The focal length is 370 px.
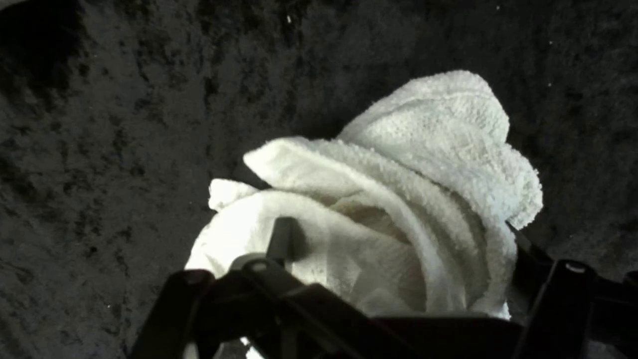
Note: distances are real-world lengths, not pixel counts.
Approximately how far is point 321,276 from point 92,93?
14.1 cm

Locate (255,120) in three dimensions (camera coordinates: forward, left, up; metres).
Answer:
(0.173, 0.031, 0.029)

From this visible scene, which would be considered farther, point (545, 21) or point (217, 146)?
point (217, 146)

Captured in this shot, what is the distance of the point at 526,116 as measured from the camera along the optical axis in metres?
0.160

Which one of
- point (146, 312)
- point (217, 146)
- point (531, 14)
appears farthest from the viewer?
point (146, 312)

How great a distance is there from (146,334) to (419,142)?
10.7 cm

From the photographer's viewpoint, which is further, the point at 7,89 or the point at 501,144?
the point at 7,89

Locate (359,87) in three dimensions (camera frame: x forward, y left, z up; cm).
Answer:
(16.3, -1.7, 4.2)

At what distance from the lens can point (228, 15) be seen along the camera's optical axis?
0.157 meters

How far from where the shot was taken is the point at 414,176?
128 millimetres

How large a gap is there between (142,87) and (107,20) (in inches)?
1.21

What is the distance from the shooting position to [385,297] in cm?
12.3

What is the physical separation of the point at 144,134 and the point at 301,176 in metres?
0.091

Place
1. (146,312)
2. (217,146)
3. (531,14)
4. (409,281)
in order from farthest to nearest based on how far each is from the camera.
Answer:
(146,312) > (217,146) > (531,14) > (409,281)

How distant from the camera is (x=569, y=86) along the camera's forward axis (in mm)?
154

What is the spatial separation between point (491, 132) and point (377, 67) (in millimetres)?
54

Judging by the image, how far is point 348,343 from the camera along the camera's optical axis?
0.253ft

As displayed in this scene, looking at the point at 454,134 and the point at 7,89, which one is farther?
the point at 7,89

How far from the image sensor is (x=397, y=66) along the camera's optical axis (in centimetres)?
15.8

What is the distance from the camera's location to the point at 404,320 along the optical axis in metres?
0.094

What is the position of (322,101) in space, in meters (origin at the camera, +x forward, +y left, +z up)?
(0.167, -0.001, 0.037)

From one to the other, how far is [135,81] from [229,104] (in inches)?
1.80

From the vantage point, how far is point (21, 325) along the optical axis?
0.794ft
